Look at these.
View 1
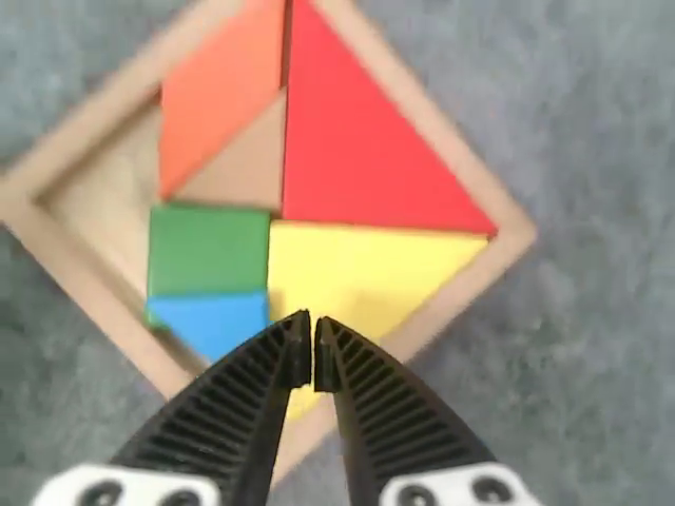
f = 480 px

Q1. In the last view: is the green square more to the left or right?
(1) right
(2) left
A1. 2

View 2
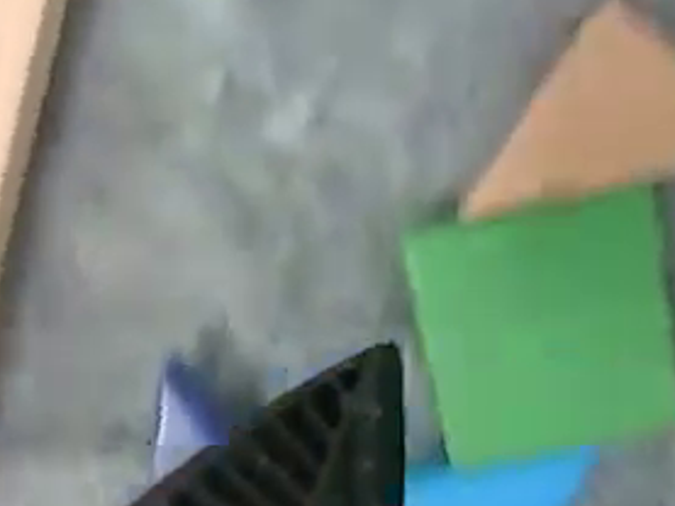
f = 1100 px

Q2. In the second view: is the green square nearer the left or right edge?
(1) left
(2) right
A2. 2

